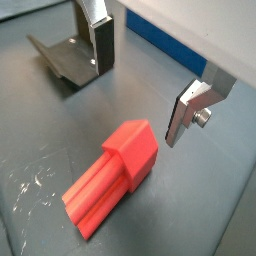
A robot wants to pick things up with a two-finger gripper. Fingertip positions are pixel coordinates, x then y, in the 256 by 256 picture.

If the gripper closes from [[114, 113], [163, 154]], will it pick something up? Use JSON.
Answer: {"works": false, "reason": "slips"}

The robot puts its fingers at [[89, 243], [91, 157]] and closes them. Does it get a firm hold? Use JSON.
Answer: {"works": true}

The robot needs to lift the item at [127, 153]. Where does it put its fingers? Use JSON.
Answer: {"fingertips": [[84, 151], [136, 210]]}

